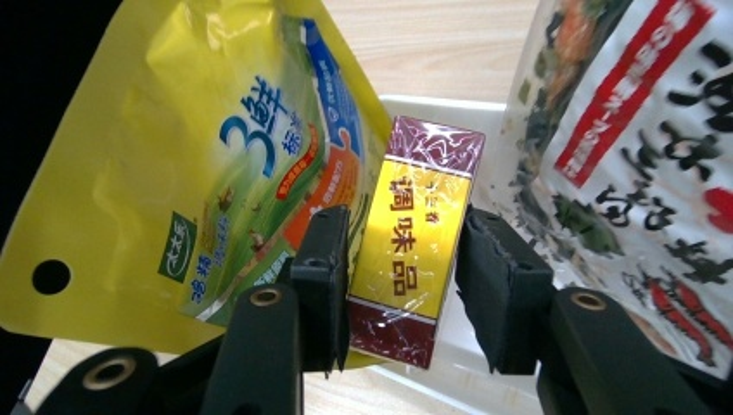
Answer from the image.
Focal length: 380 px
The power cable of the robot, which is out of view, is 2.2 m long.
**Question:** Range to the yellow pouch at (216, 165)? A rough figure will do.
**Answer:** Approx. 0.12 meters

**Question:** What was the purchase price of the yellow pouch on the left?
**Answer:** The photo cannot show its price.

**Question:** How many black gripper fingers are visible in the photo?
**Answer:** There are two black gripper fingers visible.

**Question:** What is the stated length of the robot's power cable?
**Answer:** The robot's power cable is stated to be 2.2 m long.

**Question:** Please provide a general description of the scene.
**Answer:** A black gripper is positioned around a small yellow and maroon box with printed characters. A large yellow pouch lies on the left, and a partly transparent bag with a white label stands on the right. A white container and a light wood-patterned surface are visible beneath them.

